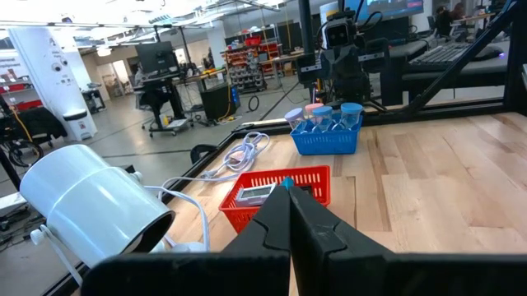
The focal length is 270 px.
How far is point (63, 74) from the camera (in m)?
4.415
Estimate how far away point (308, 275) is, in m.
0.076
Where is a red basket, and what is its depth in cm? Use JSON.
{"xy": [311, 176], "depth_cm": 43.3}
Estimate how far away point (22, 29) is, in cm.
397.7
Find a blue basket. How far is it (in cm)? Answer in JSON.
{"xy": [330, 142], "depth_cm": 58.8}
